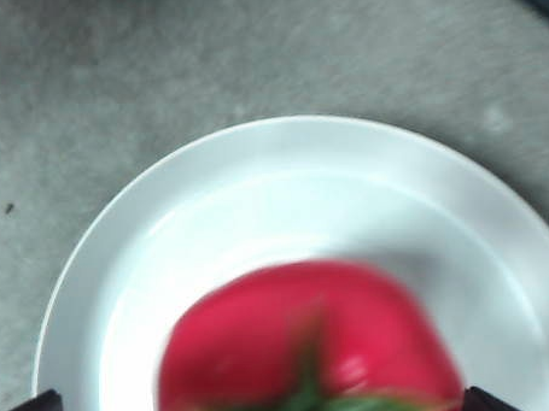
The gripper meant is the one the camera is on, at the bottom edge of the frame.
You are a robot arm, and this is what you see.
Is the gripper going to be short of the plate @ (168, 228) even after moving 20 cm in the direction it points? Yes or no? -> No.
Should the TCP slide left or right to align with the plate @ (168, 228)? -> My answer: left.
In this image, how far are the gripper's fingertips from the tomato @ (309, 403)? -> The tomato @ (309, 403) is 1.0 cm away.
